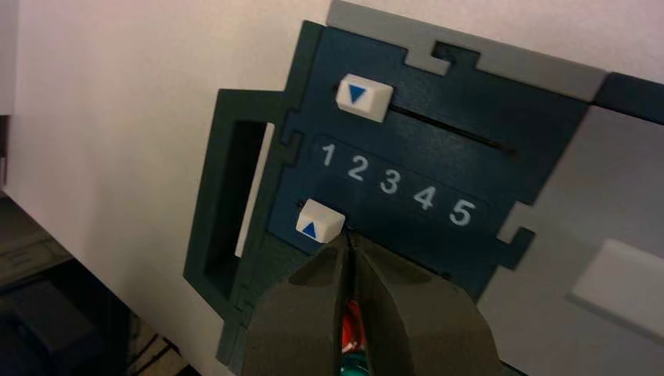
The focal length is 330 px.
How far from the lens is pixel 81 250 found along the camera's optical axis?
40.1 centimetres

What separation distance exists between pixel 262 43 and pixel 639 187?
23.1 centimetres

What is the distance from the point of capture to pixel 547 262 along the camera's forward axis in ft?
0.389

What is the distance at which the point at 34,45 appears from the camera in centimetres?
36.6

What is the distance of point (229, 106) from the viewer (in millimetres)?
162

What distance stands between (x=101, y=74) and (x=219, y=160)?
251mm

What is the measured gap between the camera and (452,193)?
0.127 m

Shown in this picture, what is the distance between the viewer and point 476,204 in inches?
4.89

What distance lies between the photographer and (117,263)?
1.227ft

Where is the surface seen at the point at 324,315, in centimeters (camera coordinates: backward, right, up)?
(-7.3, -0.1, -2.8)

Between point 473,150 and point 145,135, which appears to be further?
point 145,135

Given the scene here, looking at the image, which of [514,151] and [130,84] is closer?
[514,151]

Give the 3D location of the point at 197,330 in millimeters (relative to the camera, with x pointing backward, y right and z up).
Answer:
(-336, -135, -147)

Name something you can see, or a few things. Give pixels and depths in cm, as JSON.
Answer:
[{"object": "bottom slider", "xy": [322, 220], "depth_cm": 14.0}, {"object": "twin top slider", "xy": [363, 98], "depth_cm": 11.9}]

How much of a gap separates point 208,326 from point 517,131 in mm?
324

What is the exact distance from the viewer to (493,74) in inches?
4.50

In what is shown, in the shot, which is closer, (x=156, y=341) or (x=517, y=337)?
(x=517, y=337)

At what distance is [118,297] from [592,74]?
464mm
